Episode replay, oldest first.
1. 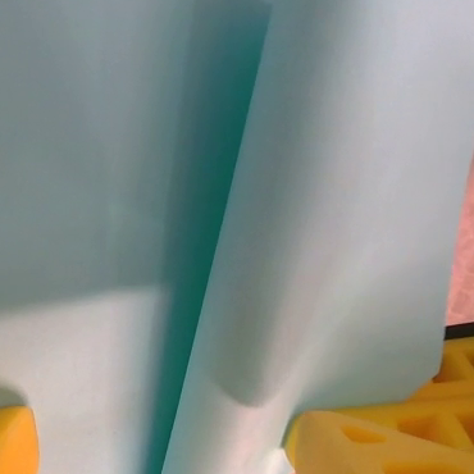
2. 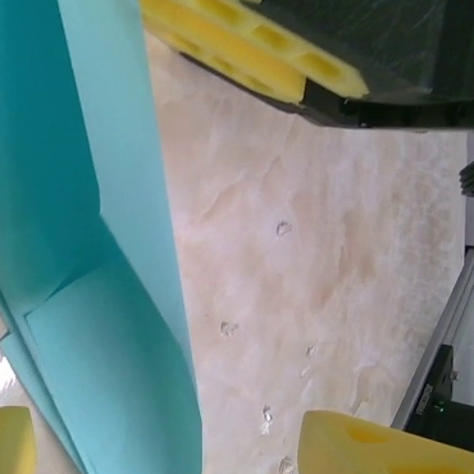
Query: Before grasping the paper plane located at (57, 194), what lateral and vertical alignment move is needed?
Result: 2.5 centimetres to the left / 3.3 centimetres up.
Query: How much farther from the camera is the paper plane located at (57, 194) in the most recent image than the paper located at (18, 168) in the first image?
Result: 4.0 centimetres.
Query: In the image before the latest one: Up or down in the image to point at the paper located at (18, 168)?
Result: Up.
